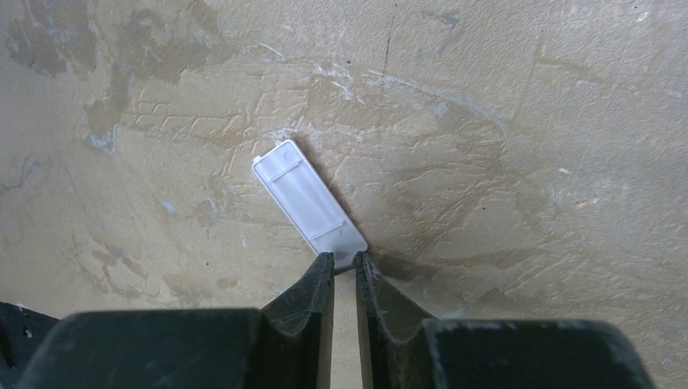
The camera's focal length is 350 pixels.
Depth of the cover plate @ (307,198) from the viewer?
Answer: Looks like 148 mm.
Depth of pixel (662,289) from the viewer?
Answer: Looks like 118 mm.
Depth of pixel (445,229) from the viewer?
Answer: Looks like 136 mm.
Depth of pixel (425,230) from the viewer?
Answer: Looks like 138 mm.
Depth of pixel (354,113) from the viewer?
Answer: Looks like 130 mm.
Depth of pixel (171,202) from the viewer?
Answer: Looks like 178 mm.
